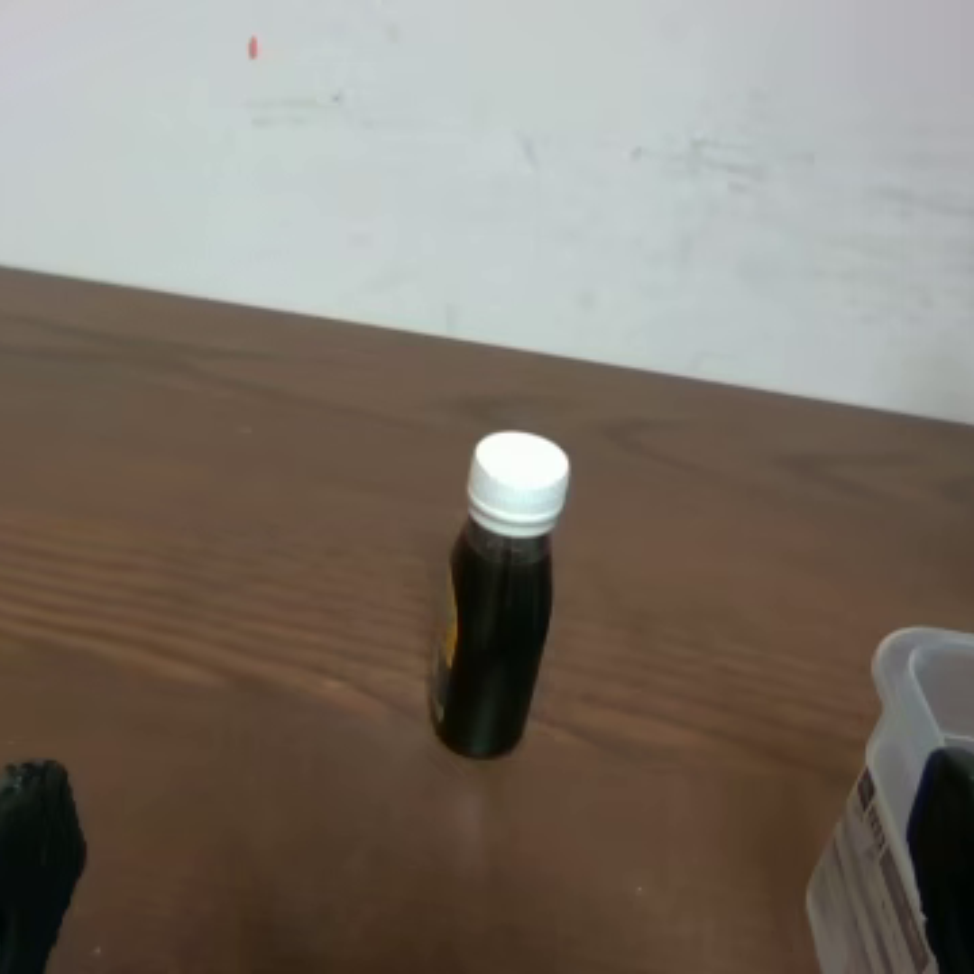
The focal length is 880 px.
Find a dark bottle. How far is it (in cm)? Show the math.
Pixel: (518, 474)
Opposite edges: (451, 588), (550, 603)
Size in pixels = √((550 − 451)² + (603 − 588)²) = 100 px
Real size ≈ 3.2 cm
Depth = focal length × real size ÷ size in pixels = 880 × 3.2 ÷ 100 = 28.2 cm
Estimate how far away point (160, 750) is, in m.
0.29
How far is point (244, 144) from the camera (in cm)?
56.8
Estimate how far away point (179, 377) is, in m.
0.52
